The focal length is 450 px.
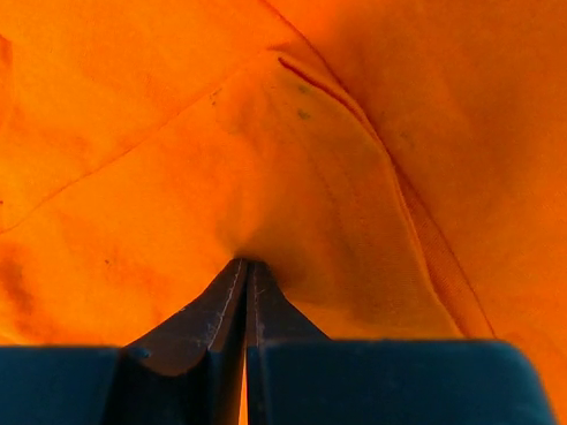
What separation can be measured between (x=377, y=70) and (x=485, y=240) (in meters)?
0.056

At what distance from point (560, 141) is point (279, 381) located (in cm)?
11.2

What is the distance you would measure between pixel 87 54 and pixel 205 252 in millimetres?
70

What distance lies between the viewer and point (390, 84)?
0.388 ft

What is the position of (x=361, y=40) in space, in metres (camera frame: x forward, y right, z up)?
(0.117, 0.020, 0.044)

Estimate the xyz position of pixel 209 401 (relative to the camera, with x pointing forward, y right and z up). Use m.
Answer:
(0.060, -0.010, -0.026)

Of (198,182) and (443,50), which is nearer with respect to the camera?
(443,50)

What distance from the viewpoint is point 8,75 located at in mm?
147

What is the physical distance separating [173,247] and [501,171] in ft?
0.326

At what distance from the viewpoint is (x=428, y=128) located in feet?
0.395

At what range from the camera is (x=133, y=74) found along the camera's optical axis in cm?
13.1

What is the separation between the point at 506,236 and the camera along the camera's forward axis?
0.126 m

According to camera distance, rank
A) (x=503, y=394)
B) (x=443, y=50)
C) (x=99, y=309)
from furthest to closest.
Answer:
(x=99, y=309), (x=443, y=50), (x=503, y=394)

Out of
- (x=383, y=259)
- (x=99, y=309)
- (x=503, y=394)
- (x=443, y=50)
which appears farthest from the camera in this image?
(x=99, y=309)

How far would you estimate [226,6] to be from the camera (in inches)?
4.68

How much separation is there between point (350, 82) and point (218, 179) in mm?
47

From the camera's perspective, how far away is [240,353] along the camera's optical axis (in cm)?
7.3

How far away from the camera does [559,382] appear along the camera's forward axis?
141 millimetres

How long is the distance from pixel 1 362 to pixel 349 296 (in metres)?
0.117

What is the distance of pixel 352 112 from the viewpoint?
0.121 metres

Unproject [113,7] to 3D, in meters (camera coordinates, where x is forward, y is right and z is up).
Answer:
(0.126, -0.048, 0.058)

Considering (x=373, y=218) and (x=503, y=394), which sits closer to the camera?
(x=503, y=394)

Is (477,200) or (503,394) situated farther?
(477,200)
